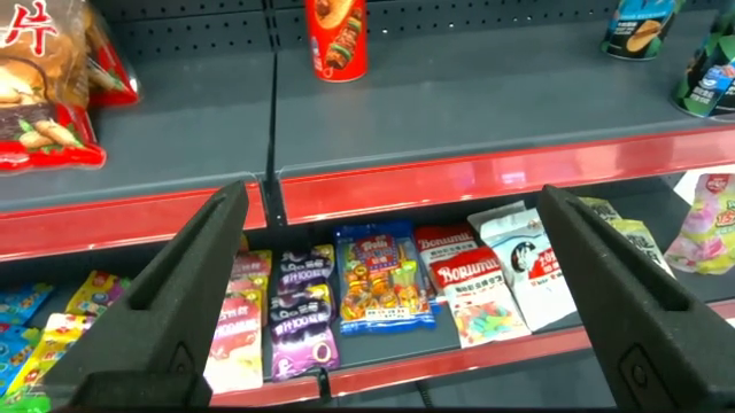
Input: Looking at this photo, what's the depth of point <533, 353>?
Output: 653 mm
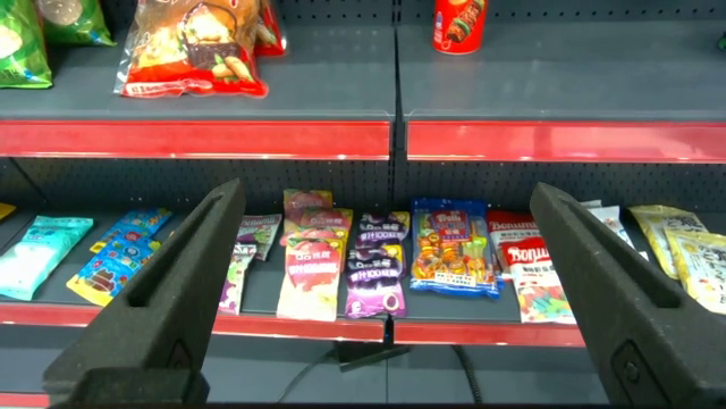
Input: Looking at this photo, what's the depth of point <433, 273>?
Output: 689 mm
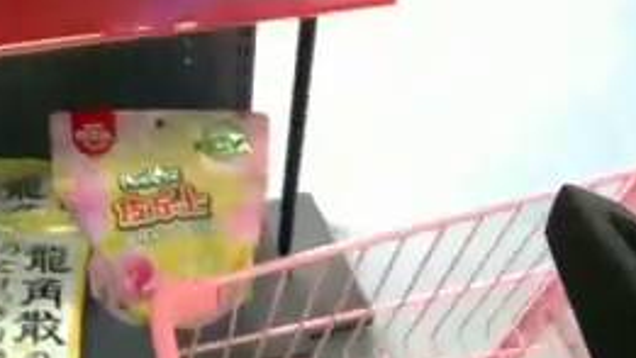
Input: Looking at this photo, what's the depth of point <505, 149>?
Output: 1702 mm
